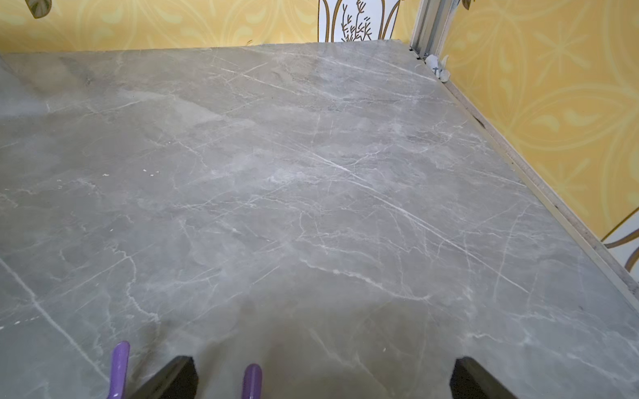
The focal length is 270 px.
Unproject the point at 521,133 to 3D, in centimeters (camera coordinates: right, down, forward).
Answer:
(24.2, -7.3, 33.6)

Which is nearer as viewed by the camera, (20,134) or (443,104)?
(20,134)

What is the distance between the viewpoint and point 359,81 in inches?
13.97

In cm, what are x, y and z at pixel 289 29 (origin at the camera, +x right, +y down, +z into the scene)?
(-4.6, -24.3, 43.6)

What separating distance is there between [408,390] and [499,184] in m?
0.190

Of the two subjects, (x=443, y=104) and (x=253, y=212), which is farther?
(x=443, y=104)

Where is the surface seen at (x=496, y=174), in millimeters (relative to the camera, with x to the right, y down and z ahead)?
(163, -21, 256)

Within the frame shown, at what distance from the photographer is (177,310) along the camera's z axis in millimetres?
158

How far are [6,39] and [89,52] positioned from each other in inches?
4.53

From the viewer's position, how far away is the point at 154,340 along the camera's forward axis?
0.146 meters

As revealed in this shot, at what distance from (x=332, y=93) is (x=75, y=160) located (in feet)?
0.844

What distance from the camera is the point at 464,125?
0.304 m

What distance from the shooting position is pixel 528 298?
0.178 metres

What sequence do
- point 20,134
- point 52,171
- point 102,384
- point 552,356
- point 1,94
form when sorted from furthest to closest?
1. point 1,94
2. point 20,134
3. point 52,171
4. point 552,356
5. point 102,384

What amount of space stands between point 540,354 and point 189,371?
0.186 metres

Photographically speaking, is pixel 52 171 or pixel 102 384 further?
pixel 52 171

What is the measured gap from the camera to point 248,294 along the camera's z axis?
0.548 ft

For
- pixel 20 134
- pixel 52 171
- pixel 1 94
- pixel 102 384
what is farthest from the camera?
pixel 1 94

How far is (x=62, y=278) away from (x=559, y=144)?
439 mm

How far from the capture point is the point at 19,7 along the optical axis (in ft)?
1.153

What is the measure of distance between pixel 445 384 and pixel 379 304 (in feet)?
0.165

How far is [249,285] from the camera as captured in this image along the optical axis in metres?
0.171

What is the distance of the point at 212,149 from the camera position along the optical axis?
253mm
